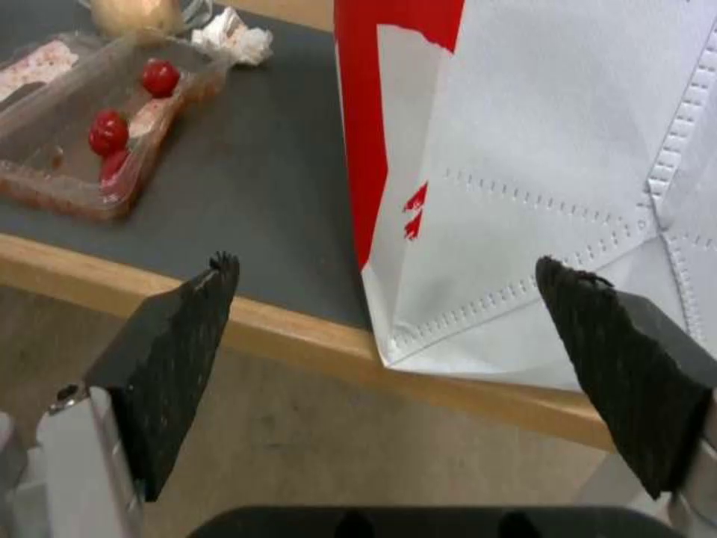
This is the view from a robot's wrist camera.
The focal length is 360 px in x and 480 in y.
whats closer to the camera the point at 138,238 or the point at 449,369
The point at 449,369 is closest.
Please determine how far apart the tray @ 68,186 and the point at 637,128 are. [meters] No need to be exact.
Straight line: 0.30 m.
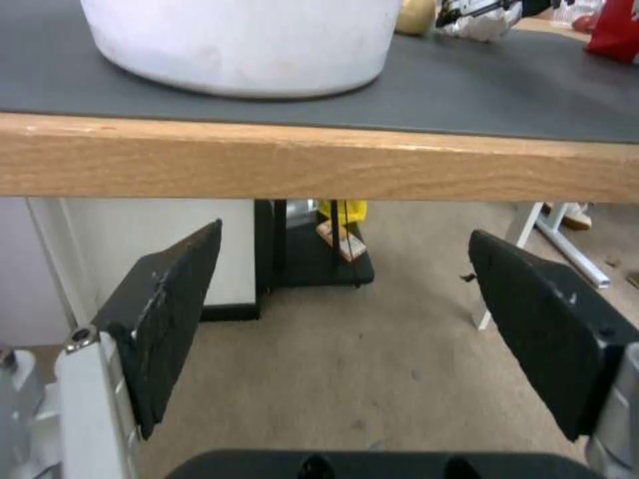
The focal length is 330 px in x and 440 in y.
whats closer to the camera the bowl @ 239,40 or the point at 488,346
The bowl @ 239,40 is closest.
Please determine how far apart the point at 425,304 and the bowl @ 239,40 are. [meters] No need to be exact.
Straight line: 1.17 m.
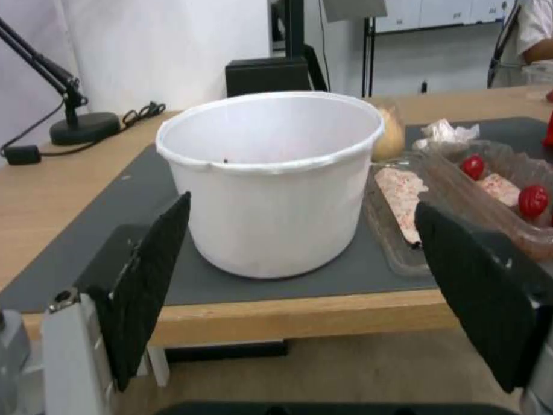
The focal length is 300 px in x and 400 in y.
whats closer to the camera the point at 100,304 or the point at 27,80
The point at 100,304 is closest.
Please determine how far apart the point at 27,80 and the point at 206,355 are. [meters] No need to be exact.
Straight line: 0.88 m.
